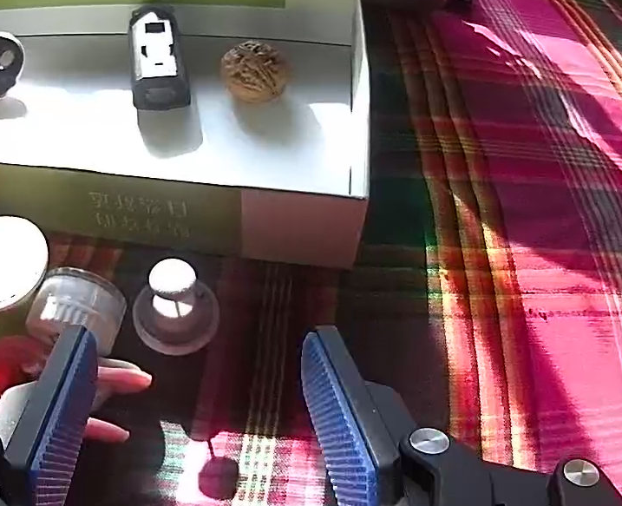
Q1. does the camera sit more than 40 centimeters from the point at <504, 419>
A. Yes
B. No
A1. B. No

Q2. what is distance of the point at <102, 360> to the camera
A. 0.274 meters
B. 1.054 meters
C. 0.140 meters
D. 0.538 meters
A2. C. 0.140 meters

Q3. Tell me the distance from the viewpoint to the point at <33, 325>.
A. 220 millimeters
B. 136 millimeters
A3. B. 136 millimeters

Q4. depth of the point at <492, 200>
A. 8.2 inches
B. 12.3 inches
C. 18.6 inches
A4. A. 8.2 inches

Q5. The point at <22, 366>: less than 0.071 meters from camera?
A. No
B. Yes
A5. A. No

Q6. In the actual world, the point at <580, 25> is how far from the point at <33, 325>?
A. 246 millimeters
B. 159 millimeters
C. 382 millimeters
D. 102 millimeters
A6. C. 382 millimeters

